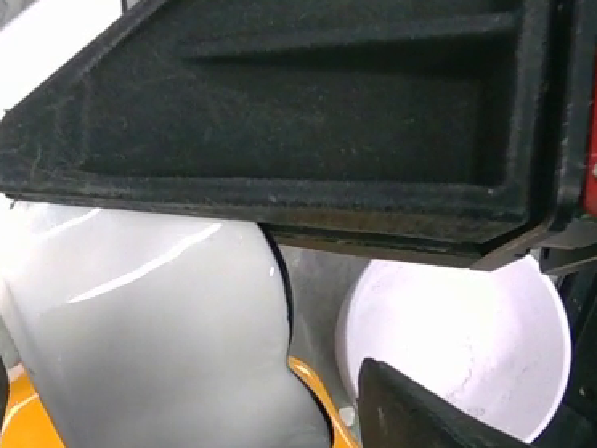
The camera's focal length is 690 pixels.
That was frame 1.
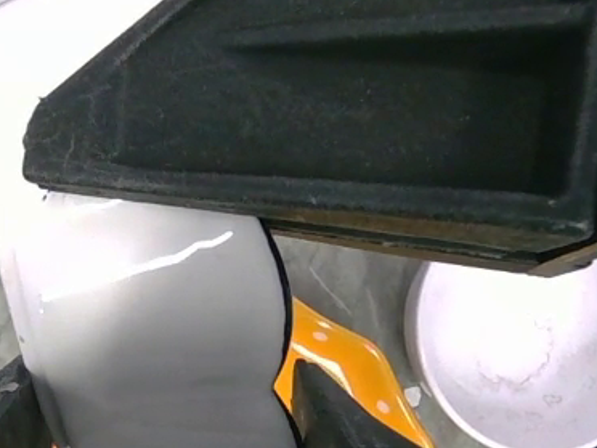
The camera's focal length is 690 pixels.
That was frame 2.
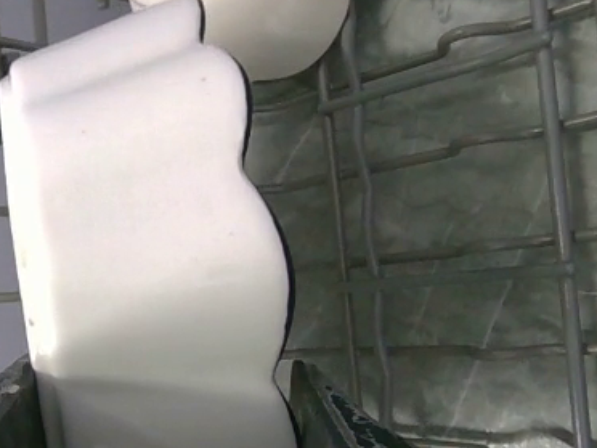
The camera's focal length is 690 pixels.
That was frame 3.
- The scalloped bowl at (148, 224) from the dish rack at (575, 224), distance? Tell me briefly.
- I'd say 119 millimeters.
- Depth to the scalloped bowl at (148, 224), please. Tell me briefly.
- 124 millimeters or so.
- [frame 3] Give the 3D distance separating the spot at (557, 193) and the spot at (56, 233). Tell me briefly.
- That's roughly 129 millimeters.
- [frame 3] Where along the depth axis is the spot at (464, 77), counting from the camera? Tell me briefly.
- That's 211 millimeters.
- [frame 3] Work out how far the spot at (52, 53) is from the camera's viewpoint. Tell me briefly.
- The camera is 143 millimeters from the spot at (52, 53).
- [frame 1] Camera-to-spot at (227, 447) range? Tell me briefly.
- 123 millimeters, roughly.
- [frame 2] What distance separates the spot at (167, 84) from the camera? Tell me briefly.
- I'd estimate 103 millimeters.
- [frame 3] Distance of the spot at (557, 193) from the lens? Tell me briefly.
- Somewhere near 190 millimeters.
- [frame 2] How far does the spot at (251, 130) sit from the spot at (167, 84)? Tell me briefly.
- ~15 millimeters
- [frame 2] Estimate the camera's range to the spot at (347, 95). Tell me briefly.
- That's 98 millimeters.
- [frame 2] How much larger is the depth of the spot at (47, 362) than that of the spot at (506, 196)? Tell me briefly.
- It's 27 millimeters deeper.
